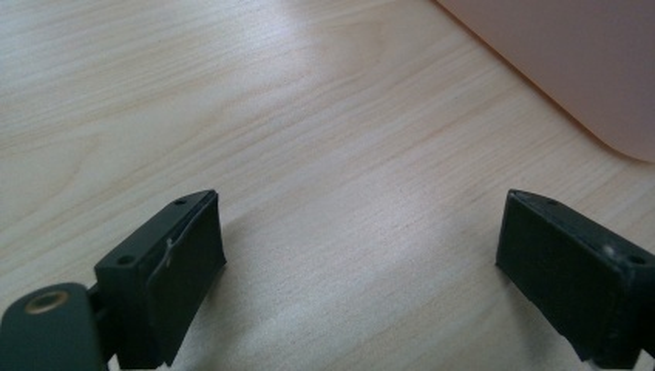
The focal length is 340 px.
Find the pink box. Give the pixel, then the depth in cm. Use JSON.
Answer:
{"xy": [587, 70], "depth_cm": 15.4}

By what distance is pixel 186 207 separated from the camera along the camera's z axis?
8.5cm

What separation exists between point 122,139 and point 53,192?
0.036 metres

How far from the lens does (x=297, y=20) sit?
0.638 feet

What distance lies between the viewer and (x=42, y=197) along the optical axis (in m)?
0.145

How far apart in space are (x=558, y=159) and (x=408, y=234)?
8.3 cm

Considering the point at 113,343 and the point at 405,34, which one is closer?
the point at 113,343

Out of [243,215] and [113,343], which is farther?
[243,215]

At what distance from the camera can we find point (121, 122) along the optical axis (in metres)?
0.162

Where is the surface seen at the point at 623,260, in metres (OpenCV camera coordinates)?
(0.057, 0.014, 0.064)

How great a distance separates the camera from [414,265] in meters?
0.132

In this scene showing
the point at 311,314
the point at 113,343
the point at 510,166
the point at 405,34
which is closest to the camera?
the point at 113,343

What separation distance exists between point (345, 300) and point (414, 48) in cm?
14.0

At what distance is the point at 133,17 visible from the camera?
0.640 feet

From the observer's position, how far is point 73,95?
17.0 centimetres

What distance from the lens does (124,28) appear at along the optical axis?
0.191m

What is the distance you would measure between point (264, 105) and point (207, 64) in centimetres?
4.4

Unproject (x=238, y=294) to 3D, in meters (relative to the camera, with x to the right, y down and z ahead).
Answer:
(-0.034, 0.041, 0.126)
